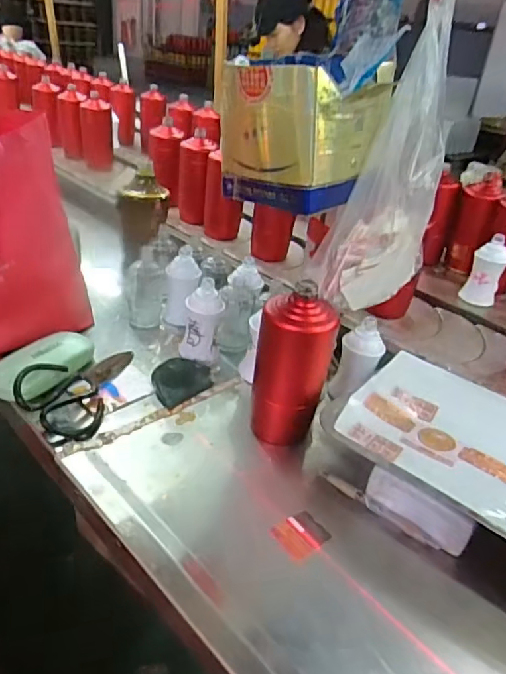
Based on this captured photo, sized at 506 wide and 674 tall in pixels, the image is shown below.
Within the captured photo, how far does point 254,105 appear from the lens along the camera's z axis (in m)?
0.505

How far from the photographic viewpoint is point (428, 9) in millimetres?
508

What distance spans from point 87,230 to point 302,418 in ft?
3.140

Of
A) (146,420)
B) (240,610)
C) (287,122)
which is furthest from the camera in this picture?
(146,420)

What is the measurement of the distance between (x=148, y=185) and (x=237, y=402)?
1.423 feet

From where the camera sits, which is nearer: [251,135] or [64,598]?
[251,135]

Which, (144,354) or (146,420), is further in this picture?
(144,354)

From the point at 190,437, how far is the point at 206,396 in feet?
0.266

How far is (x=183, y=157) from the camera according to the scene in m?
1.087

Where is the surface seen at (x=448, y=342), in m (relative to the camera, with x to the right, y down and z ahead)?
(0.310, 0.010, 0.831)

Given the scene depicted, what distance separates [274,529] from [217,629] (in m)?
0.123

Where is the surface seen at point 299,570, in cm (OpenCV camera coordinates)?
(4.2, 21.3, 47.0)

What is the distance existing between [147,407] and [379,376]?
293 mm

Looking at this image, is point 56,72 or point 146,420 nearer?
point 146,420

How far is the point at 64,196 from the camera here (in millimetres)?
1341

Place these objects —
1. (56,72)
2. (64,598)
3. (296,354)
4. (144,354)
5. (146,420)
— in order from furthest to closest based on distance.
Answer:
(56,72) → (64,598) → (144,354) → (146,420) → (296,354)

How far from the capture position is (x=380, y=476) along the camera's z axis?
540 mm

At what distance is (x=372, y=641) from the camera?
0.424 meters

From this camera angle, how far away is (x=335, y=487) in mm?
564

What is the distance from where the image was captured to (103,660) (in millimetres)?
974

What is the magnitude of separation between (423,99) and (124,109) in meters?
1.327

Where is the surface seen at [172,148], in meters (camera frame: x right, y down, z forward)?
(-0.181, -0.419, 1.149)

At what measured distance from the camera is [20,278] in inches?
25.84
